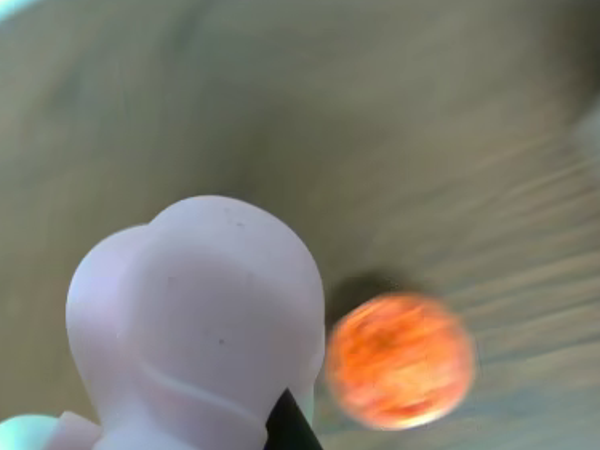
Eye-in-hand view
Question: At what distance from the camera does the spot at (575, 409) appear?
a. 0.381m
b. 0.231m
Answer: b

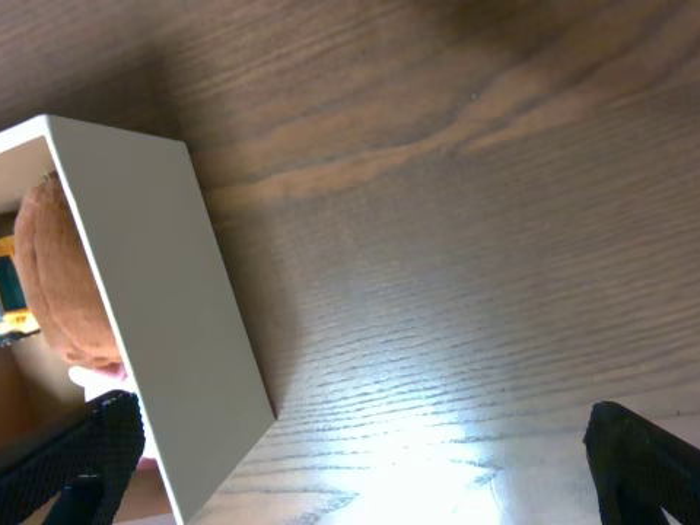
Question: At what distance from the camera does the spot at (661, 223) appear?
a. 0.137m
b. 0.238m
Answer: b

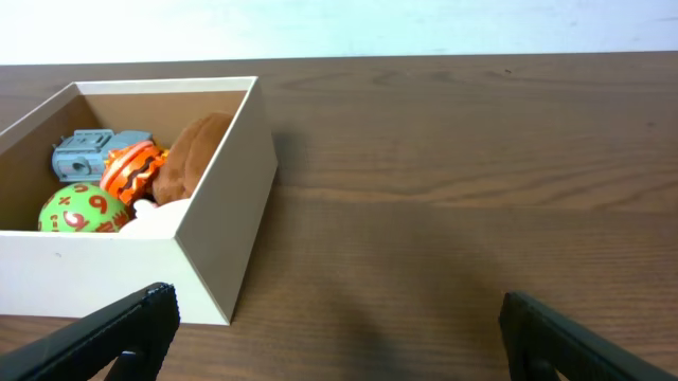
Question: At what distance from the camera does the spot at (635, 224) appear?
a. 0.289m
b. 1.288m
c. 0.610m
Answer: a

